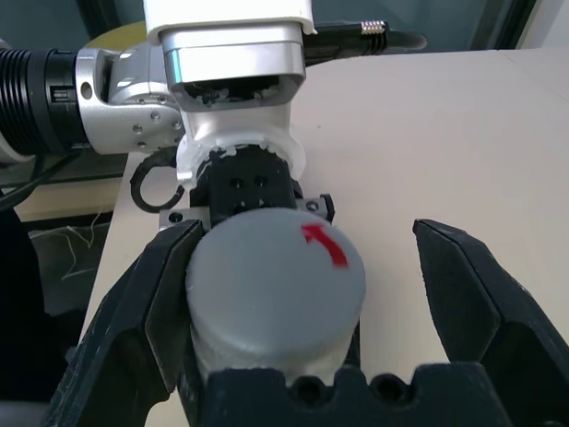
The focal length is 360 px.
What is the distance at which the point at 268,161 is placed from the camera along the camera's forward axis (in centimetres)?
16.3

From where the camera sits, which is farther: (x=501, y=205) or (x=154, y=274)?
(x=501, y=205)

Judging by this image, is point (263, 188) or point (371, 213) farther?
point (371, 213)

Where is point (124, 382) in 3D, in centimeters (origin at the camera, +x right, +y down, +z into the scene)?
(-3.3, 3.5, 7.4)

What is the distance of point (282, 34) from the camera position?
0.401 feet

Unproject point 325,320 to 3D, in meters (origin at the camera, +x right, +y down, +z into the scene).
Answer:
(0.010, 0.027, 0.092)

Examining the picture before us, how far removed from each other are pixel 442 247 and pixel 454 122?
0.430 m

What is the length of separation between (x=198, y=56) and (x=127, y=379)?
10.0 centimetres

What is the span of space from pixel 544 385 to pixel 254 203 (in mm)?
104

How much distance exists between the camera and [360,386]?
0.201 feet

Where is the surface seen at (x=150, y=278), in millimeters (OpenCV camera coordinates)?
(-32, 16, 88)

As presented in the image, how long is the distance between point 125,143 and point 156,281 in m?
0.140

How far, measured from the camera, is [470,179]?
390 millimetres

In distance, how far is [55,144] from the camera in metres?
0.196

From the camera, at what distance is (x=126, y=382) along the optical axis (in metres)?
0.074

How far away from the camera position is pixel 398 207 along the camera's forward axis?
0.360 metres

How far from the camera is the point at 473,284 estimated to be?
8.7 centimetres

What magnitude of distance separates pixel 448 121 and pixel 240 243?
0.453 metres

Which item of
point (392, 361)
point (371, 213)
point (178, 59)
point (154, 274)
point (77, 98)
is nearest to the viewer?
point (154, 274)

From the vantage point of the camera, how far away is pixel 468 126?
1.535 ft

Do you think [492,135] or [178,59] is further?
[492,135]

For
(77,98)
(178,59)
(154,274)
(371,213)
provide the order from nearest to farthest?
(154,274), (178,59), (77,98), (371,213)
